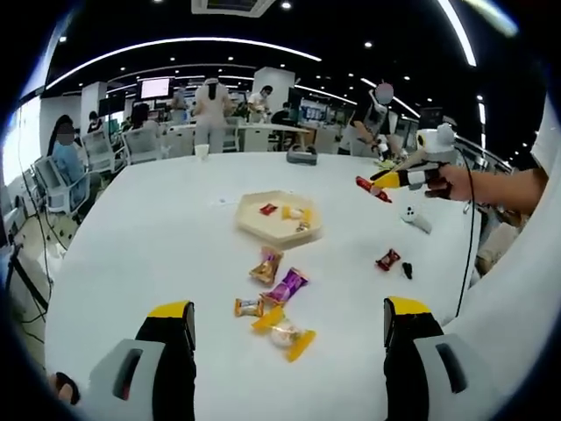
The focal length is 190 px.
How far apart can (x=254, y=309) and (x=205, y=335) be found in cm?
8.6

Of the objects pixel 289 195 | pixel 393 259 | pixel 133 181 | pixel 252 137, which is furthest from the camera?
pixel 252 137

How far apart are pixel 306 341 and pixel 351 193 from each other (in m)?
0.57

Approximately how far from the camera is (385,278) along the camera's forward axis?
0.32 m

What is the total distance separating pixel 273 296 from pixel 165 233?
29.0 cm

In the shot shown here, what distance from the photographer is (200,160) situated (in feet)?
2.81

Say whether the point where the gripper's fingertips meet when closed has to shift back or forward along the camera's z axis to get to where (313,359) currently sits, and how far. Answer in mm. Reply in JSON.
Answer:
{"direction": "forward", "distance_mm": 65}

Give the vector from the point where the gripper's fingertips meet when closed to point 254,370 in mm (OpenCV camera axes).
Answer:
(-36, 143, 45)

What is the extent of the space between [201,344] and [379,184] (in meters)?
0.38

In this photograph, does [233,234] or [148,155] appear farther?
[148,155]

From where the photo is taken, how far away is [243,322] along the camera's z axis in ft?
0.75

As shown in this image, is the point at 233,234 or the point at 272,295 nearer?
the point at 272,295

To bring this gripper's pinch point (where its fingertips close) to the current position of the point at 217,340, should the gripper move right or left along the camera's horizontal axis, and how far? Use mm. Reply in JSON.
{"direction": "left", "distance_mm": 90}

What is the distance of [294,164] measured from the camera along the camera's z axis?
2.965ft

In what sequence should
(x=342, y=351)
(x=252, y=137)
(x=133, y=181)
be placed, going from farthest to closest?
(x=252, y=137), (x=133, y=181), (x=342, y=351)

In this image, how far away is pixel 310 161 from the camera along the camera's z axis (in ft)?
3.05

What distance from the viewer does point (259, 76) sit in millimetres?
3833

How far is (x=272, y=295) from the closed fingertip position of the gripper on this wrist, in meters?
0.16

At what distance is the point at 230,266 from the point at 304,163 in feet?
2.40

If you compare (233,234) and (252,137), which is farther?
(252,137)

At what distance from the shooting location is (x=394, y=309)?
0.08m

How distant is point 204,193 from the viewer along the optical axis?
549 mm

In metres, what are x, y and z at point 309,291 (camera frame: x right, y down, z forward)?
(0.040, 0.128, 0.292)

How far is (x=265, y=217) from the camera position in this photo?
1.505 feet

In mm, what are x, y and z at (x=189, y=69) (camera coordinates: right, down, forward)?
(-2832, -4281, 3651)

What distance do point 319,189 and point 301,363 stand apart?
1.856 feet

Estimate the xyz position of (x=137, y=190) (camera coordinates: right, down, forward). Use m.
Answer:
(-0.553, -0.091, 0.524)
